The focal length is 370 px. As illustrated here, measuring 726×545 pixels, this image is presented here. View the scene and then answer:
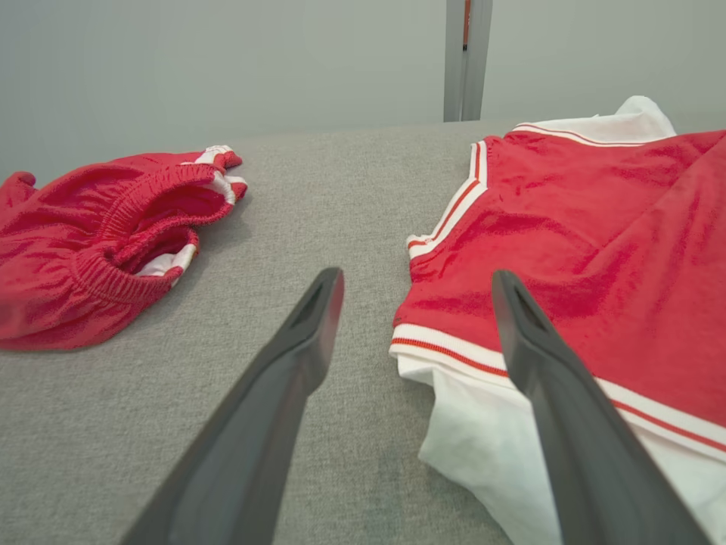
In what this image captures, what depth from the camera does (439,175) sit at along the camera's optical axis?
1.011ft

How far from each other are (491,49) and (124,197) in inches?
25.72

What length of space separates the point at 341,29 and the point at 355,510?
26.96 inches

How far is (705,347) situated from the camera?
0.512 ft

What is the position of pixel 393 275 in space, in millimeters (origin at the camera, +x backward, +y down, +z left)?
(-225, 2, -19)

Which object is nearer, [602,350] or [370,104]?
[602,350]

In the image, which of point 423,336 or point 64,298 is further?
point 64,298

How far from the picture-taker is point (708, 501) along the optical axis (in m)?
0.124

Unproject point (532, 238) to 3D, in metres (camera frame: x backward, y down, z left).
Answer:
(-0.217, -0.021, -0.105)

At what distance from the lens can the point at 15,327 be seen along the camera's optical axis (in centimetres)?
19.9

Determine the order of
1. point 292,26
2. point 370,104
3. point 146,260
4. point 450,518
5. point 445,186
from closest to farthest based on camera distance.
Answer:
point 450,518, point 146,260, point 445,186, point 292,26, point 370,104

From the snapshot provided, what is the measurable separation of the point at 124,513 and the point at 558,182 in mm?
319

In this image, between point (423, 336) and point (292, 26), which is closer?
point (423, 336)

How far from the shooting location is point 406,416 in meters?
0.168

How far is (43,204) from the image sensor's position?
216mm

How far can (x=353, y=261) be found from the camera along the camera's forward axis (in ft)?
0.782

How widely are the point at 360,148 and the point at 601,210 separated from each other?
0.752 ft

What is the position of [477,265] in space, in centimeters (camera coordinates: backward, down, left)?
(-20.5, -0.4, -6.6)

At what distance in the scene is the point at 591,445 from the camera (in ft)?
0.187

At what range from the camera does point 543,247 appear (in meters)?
0.210

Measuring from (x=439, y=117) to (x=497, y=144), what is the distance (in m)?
0.444

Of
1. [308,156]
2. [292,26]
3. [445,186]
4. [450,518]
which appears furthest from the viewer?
[292,26]

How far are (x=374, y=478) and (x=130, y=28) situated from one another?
2.491ft
